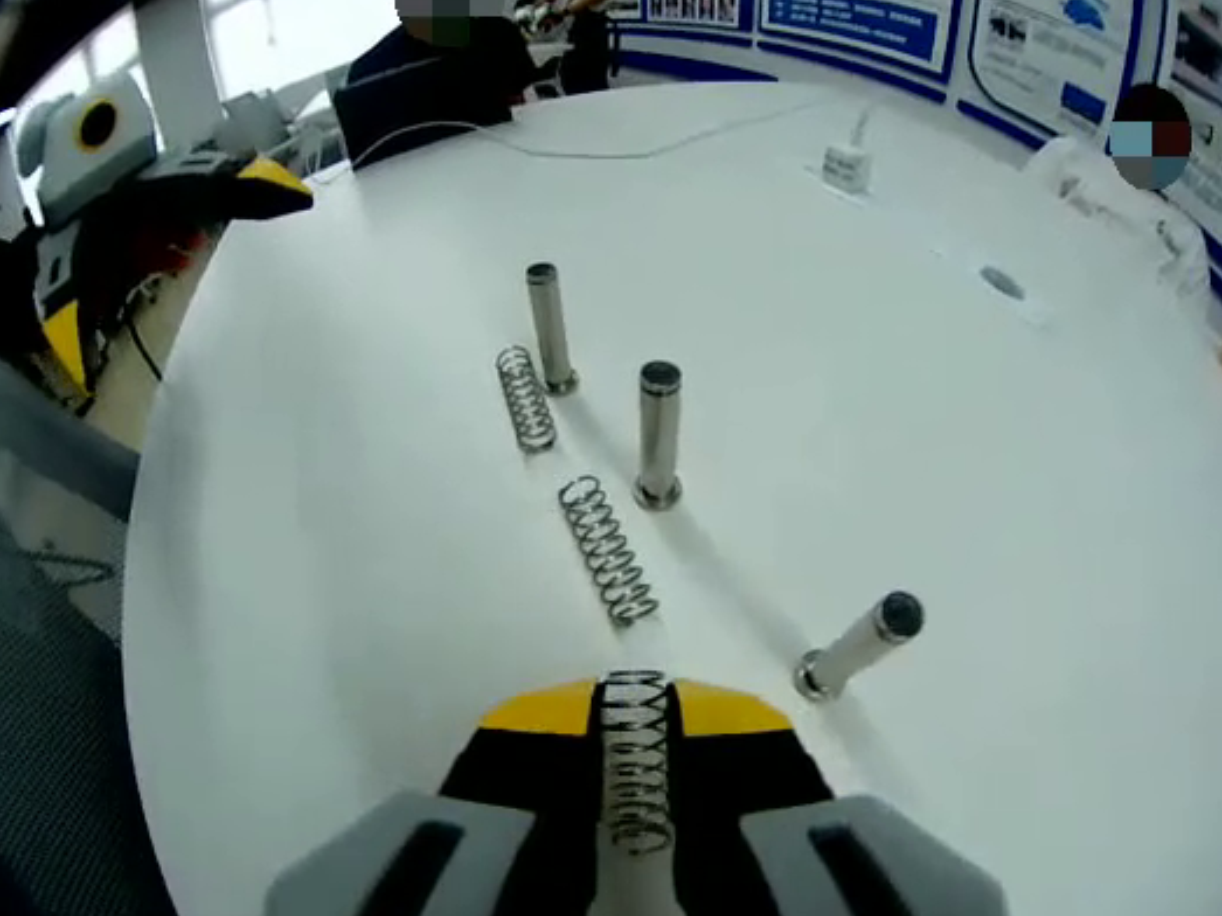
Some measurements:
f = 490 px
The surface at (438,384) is 0.0 cm above the table.
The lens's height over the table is 14.8 cm.
